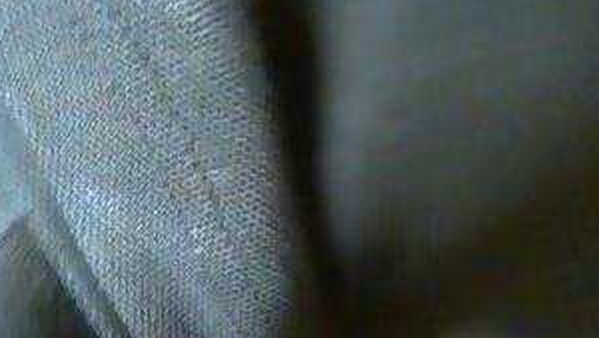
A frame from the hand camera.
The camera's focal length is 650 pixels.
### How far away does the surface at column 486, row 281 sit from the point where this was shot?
9.6 cm or so.

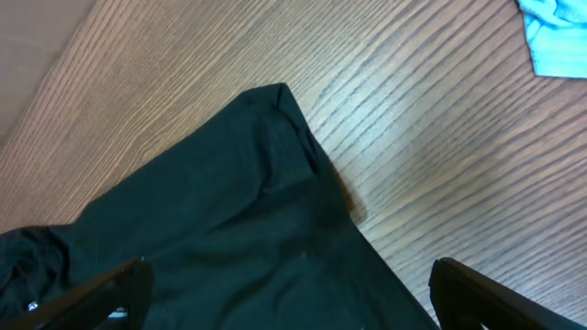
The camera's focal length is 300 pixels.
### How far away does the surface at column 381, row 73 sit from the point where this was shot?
24.4 cm or so.

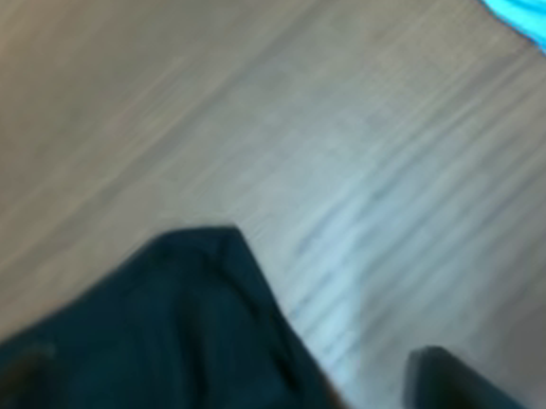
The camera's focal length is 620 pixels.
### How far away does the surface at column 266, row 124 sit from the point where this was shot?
31.7 cm or so.

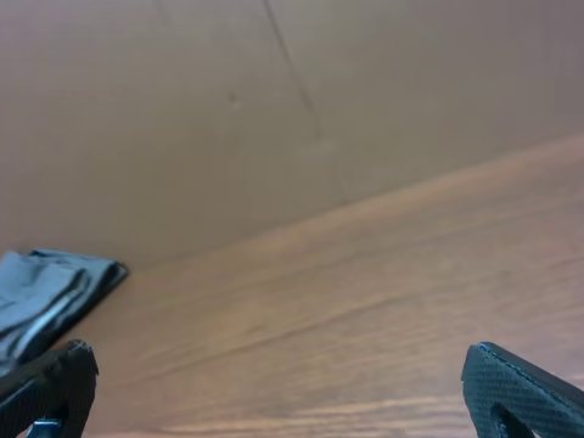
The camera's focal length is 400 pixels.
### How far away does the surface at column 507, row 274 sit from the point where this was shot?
36.4 cm or so.

